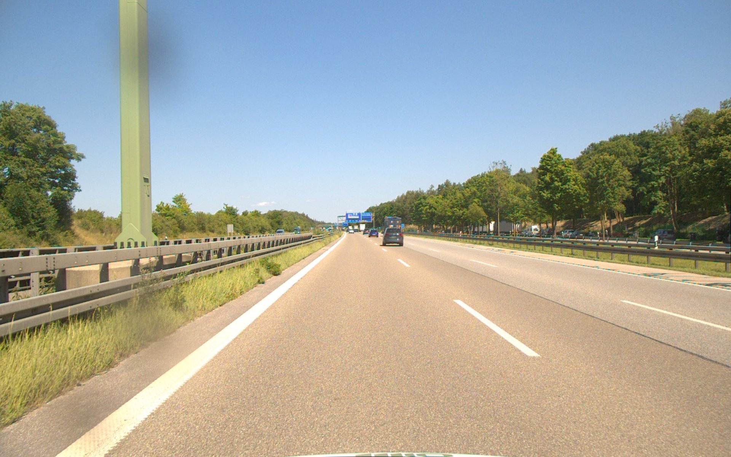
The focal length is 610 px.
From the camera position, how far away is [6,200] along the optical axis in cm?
5283

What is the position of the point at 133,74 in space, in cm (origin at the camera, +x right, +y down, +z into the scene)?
(-498, -299, 1285)

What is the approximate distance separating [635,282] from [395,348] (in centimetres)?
1204

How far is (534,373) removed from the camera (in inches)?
251

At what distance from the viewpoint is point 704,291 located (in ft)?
49.0

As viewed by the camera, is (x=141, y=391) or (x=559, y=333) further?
(x=559, y=333)

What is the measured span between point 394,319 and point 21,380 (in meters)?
5.98

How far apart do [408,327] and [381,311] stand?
1878mm

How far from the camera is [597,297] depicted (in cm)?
1350

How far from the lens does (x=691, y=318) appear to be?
1039cm

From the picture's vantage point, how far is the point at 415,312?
10992 mm

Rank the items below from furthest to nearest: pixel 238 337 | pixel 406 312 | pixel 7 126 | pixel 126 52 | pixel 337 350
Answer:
pixel 7 126 > pixel 126 52 > pixel 406 312 > pixel 238 337 > pixel 337 350

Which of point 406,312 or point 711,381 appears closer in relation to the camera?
point 711,381

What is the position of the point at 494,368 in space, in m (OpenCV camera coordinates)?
(1.34, 1.49, 6.67)

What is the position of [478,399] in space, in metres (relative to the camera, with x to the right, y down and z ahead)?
(0.94, 1.47, 5.42)

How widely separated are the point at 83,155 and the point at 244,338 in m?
55.6

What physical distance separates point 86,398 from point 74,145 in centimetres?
5995

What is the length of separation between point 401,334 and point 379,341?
59cm

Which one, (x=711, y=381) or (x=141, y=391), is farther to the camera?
(x=711, y=381)

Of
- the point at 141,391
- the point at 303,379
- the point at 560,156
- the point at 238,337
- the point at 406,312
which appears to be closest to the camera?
the point at 141,391

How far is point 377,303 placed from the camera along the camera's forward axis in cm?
1221

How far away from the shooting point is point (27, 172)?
52.0 meters

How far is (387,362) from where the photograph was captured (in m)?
6.87
